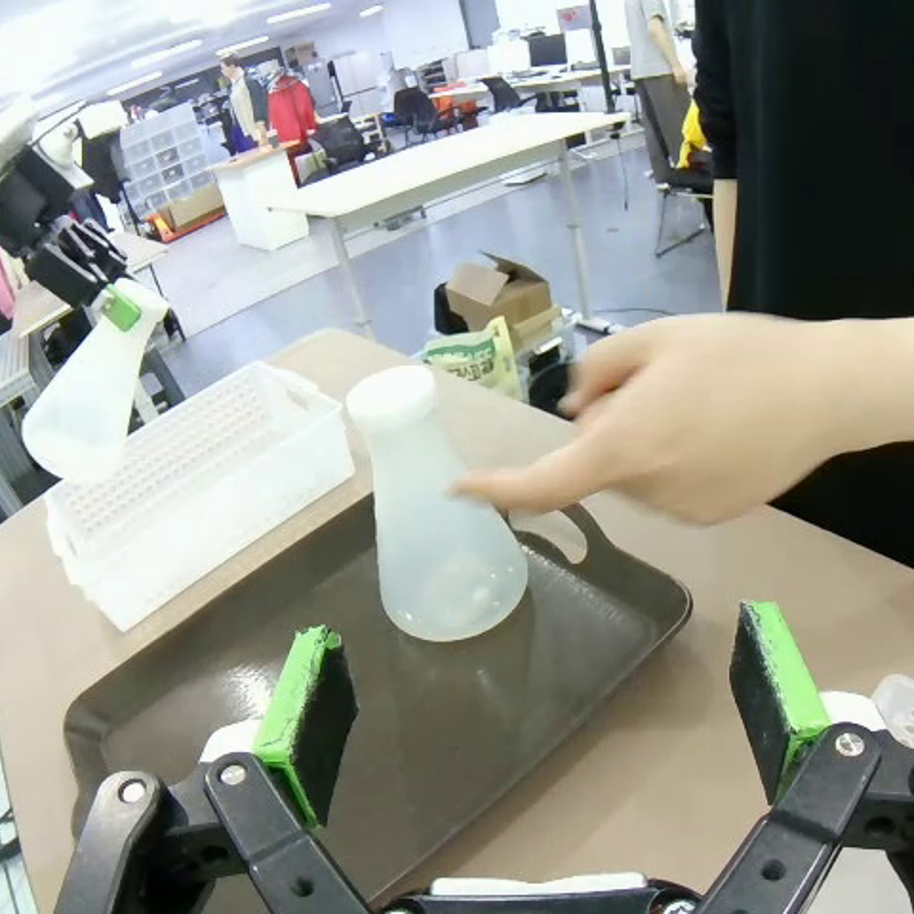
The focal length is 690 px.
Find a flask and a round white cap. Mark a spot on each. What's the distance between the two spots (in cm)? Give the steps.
Flask: pixel (454, 562), depth: about 41.6 cm
Round white cap: pixel (395, 398), depth: about 36.5 cm
Difference in the image plane: about 9.7 cm
Depth difference = 41.6 - 36.5 = 5.1 cm
Straight-line distance = sqrt(difference in the image plane^2 + depth difference^2) = sqrt(9.7^2 + 5.1^2) = 11.0 cm
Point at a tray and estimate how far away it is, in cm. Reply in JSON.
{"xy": [457, 718], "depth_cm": 39.7}
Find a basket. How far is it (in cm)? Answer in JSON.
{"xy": [195, 456], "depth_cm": 69.5}
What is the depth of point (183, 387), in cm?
315.2
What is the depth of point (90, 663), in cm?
48.9
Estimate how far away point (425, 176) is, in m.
1.863
